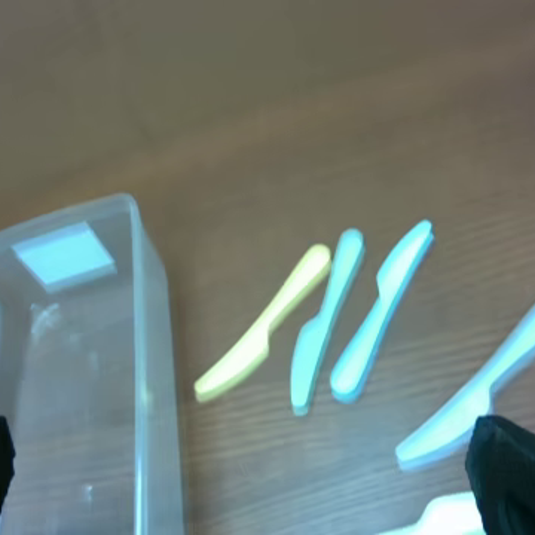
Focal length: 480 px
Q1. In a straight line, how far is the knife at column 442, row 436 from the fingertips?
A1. around 0.291 m

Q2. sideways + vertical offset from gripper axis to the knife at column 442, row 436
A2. 0.144 m to the right and 0.174 m down

